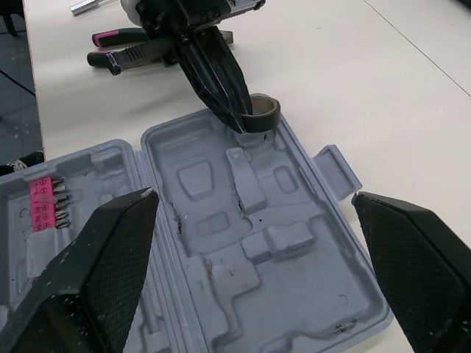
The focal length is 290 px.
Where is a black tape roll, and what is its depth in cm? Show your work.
Location: (266, 118)
Edges: (241, 114), (280, 114)
Apparent size = 280 − 241 = 39 px
Real size ≈ 2.9 cm
Distance from the camera = focal length × real size / apparent size = 290 × 2.9 / 39 = 21.6 cm
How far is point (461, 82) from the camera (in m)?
0.282
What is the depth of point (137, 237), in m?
0.081
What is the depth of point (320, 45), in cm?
31.3
